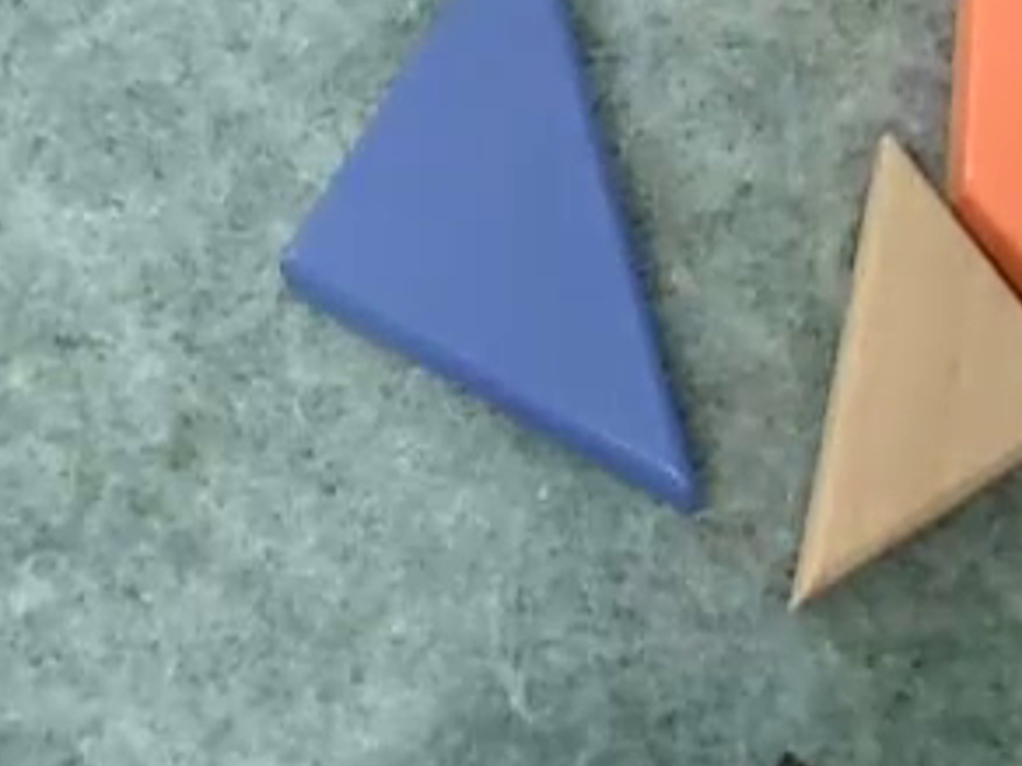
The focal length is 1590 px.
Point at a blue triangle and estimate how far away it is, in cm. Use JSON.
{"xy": [463, 243], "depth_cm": 15.5}
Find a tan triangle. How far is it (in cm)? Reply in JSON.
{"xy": [953, 386], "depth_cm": 15.1}
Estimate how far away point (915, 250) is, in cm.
15.3
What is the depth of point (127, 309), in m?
0.161
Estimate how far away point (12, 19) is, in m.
0.168
